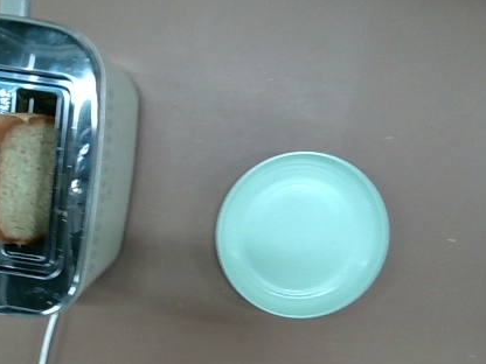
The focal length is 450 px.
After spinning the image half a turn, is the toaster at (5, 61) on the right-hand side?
yes

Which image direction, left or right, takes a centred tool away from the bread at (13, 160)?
right

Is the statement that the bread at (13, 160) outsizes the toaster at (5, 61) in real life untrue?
yes

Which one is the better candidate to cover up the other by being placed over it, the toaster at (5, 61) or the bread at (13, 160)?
the toaster

